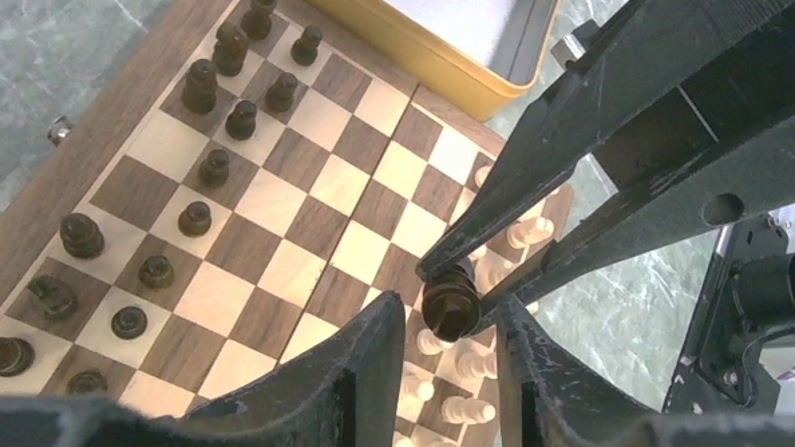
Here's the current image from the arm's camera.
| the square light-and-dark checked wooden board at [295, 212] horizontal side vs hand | left |
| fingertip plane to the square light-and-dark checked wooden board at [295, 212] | 13.8 centimeters |
